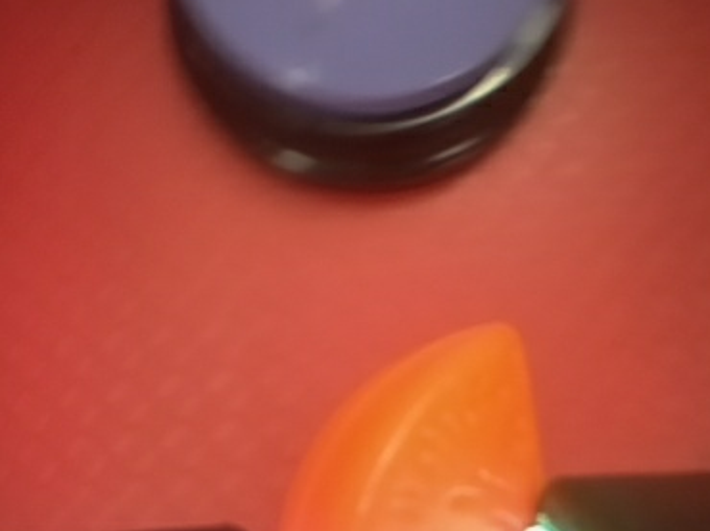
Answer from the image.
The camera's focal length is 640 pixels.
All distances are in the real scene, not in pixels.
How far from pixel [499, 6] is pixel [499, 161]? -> 3.6 centimeters
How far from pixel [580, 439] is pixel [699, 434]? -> 2.9 centimeters
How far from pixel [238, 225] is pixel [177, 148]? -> 2.4 centimeters
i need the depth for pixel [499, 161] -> 15.3 centimeters
